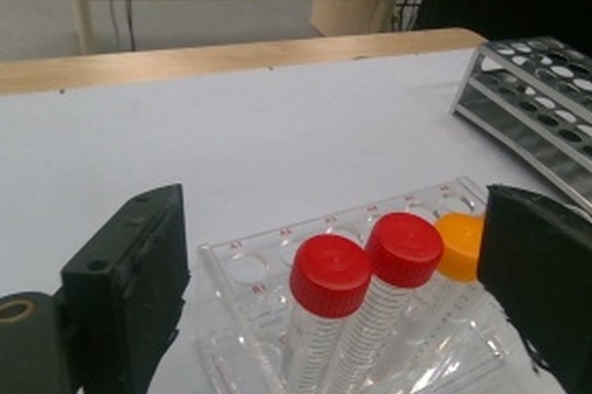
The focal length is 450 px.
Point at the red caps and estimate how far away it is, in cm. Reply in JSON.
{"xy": [330, 272], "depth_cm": 11.6}
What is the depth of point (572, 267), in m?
0.075
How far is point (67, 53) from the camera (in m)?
1.829
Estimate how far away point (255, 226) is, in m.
0.302
